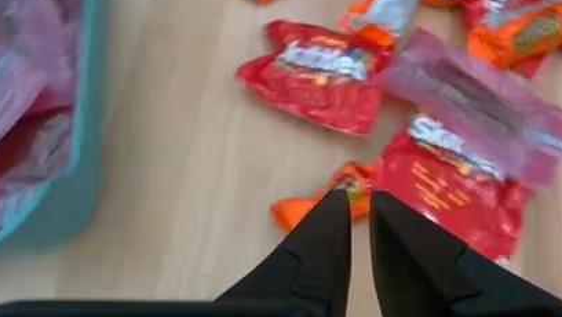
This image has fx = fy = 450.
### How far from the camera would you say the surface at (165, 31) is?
Close to 27.3 centimeters.

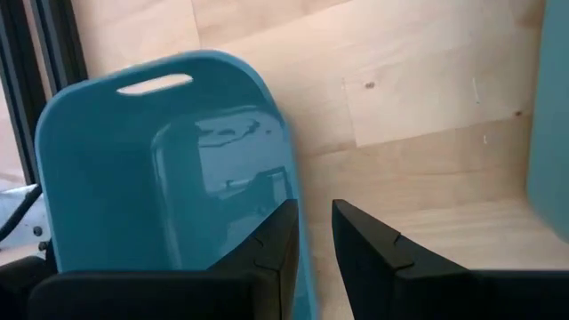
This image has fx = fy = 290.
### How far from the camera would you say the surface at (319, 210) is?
Close to 20.1 centimeters.

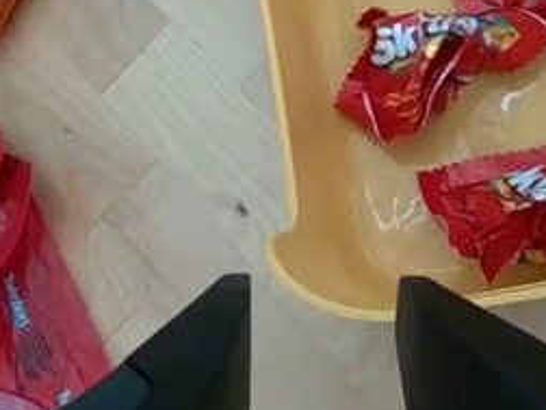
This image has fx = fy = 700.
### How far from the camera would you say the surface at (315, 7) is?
Close to 29.0 centimeters.

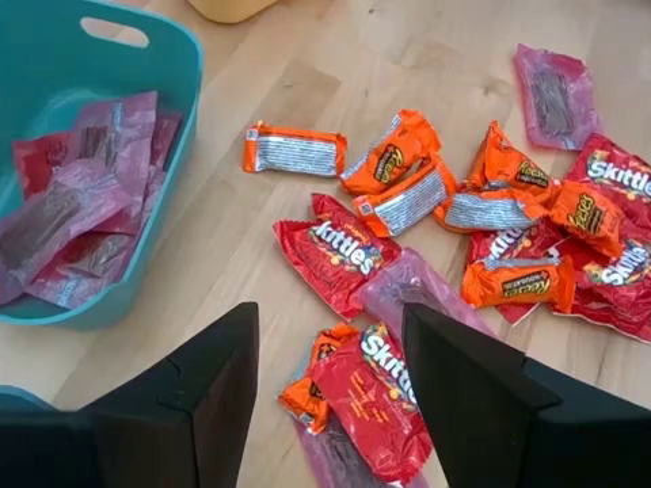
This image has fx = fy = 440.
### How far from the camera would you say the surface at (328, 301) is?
Close to 29.0 centimeters.

